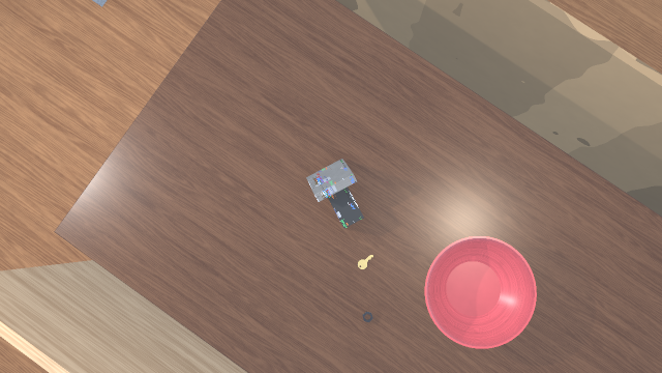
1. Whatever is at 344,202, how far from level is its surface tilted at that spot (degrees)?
0
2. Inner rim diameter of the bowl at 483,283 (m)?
0.210
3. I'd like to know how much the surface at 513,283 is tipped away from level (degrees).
43
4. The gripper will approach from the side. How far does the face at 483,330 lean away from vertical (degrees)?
46
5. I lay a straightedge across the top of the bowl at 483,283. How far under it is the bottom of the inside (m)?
0.060
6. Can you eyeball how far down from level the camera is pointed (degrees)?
85
